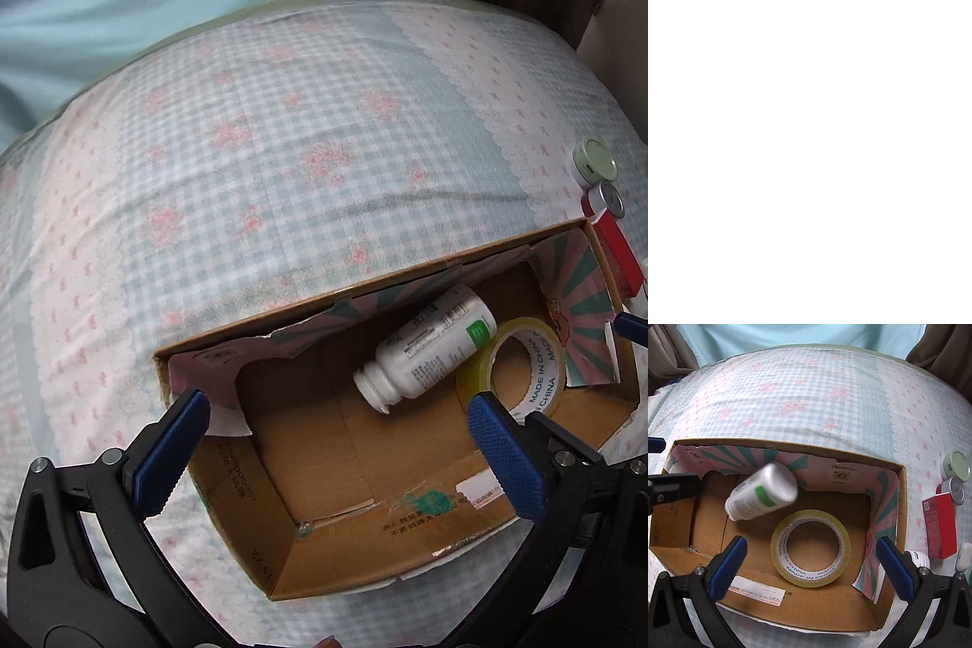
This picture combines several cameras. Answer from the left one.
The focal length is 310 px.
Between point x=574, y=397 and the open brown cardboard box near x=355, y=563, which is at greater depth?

point x=574, y=397

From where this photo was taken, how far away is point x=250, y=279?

256 millimeters

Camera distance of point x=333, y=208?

260 millimeters

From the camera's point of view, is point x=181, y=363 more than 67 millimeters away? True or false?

true

